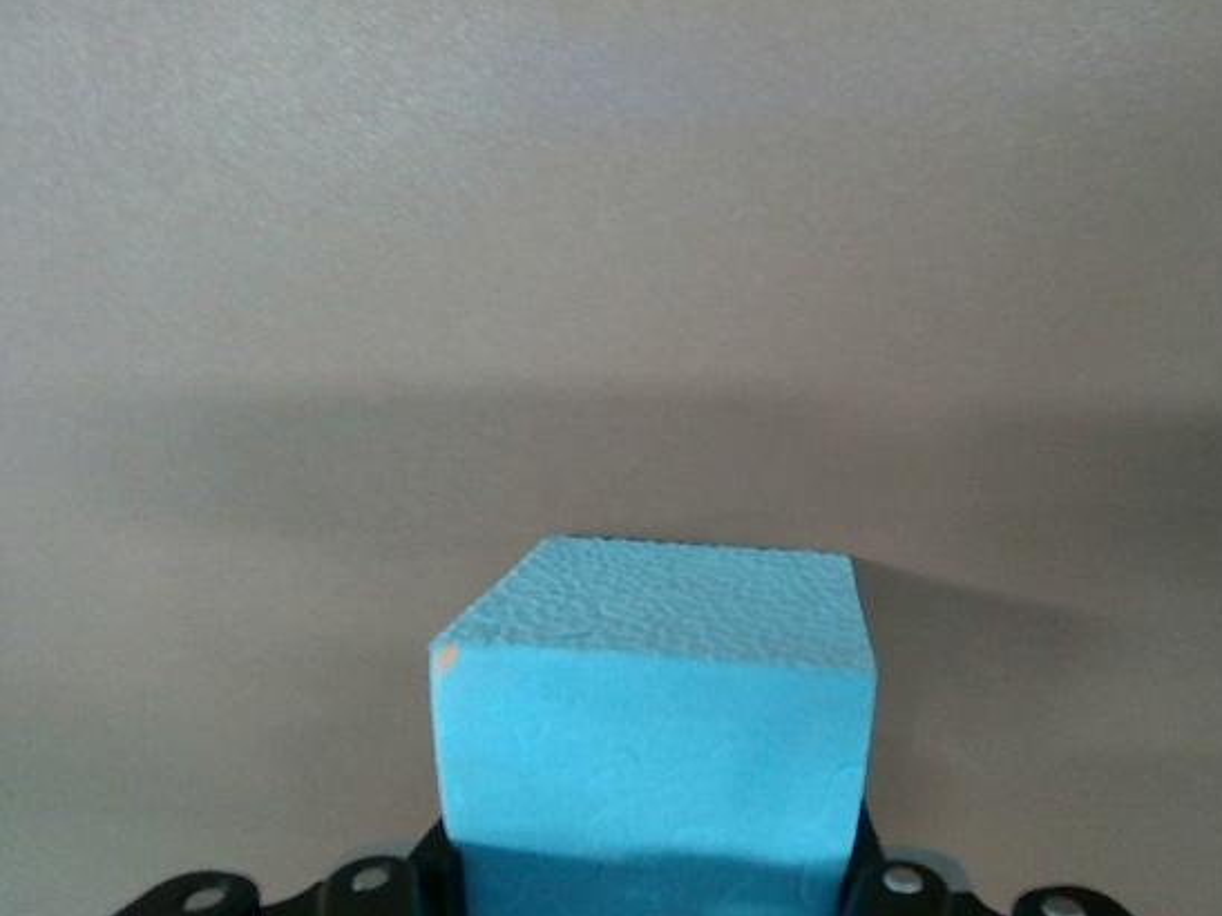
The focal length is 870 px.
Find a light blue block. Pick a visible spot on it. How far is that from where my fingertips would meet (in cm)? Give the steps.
Where the fingertips would meet: pixel (667, 826), depth ~ 16.4 cm
Light blue block: pixel (653, 711), depth ~ 10.9 cm
Ahead = object depth - fingertip depth = 10.9 - 16.4 = -5.5 cm
Right of the fingertips ~ 0.2 cm
Down from the fingertips ~ -3.6 cm
Total distance = sqrt(ahead**2 + right**2 + down**2) = sqrt((-5.5)**2 + 0.2**2 + (-3.6)**2) = 6.6 cm
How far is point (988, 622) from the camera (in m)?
0.163
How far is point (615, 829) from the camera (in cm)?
11.3
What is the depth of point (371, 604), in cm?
17.9
